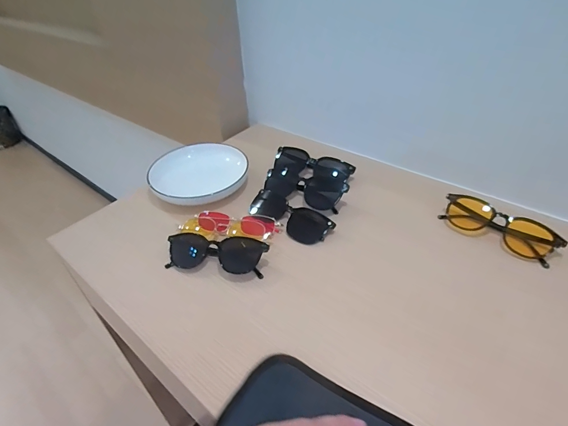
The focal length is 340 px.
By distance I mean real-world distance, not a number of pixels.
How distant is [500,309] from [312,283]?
0.239 metres

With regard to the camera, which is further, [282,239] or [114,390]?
[114,390]

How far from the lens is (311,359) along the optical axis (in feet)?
1.180

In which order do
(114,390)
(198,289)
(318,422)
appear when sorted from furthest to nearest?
1. (114,390)
2. (198,289)
3. (318,422)

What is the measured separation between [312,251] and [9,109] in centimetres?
252.5

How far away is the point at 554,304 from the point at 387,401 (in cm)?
26.8

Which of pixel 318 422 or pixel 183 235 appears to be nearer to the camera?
pixel 318 422

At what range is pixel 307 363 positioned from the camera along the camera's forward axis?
13.99 inches

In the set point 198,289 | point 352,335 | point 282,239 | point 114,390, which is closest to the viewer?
point 352,335

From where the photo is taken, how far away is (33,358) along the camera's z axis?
48.89 inches

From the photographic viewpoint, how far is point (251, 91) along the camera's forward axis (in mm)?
769

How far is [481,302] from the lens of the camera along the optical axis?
44.9cm

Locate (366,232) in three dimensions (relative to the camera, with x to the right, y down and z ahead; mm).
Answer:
(121, 29, 508)

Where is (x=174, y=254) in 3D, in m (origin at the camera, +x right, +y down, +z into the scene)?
(-0.150, 0.057, 0.457)

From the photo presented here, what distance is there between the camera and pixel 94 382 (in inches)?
46.04

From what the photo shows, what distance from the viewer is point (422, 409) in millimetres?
331

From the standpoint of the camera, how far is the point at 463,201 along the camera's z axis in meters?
0.497

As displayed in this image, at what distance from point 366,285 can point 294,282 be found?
3.81 inches

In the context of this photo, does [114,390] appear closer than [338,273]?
No

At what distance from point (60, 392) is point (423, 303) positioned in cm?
130.9

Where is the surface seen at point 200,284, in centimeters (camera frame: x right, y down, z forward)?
(-11.0, 9.5, 44.1)

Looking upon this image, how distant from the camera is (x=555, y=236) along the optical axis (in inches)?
17.69

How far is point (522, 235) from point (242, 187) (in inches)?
16.16
